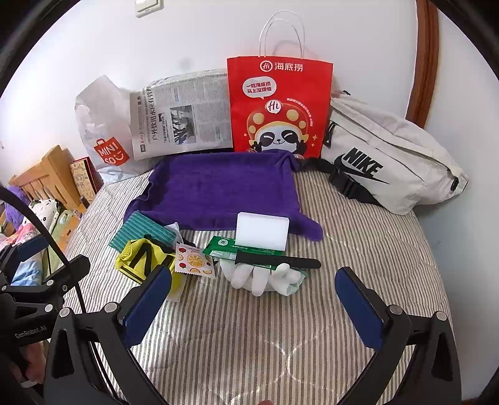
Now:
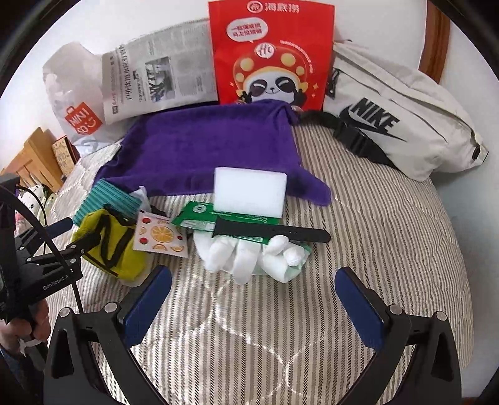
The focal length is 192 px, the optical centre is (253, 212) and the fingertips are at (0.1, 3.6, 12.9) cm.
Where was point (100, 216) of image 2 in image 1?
[142, 243]
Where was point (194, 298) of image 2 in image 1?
[219, 308]
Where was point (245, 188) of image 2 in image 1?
[259, 229]
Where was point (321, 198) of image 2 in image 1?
[315, 235]
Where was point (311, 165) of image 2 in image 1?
[308, 208]
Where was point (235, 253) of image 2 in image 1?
[252, 275]
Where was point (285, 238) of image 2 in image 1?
[287, 265]
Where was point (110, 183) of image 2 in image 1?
[146, 217]
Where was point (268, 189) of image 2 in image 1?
[275, 230]
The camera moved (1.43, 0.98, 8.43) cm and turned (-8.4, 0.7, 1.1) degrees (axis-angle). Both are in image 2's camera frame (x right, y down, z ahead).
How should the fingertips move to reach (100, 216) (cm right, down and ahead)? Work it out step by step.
Same point in image 1: (142, 243)
Lens distortion: too large to triangulate
Depth ≈ 18.8 cm
Right of the camera ≈ -19.5 cm
Down from the camera ≈ 0.5 cm
Offset = (right, down, depth) - fingertips = (-19.5, 0.5, 18.8) - (0.1, 3.6, 12.9) = (-19.6, -3.1, 5.9) cm
Would closing now pinch that exact spot? no
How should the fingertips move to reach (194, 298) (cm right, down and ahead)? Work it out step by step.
Same point in image 1: (219, 308)
Lens distortion: too large to triangulate
Depth ≈ 18.8 cm
Right of the camera ≈ -6.5 cm
Down from the camera ≈ 9.5 cm
Offset = (right, down, depth) - fingertips = (-6.5, 9.5, 18.8) - (0.1, 3.6, 12.9) = (-6.6, 5.9, 5.9) cm
Would closing now pinch that exact spot? no
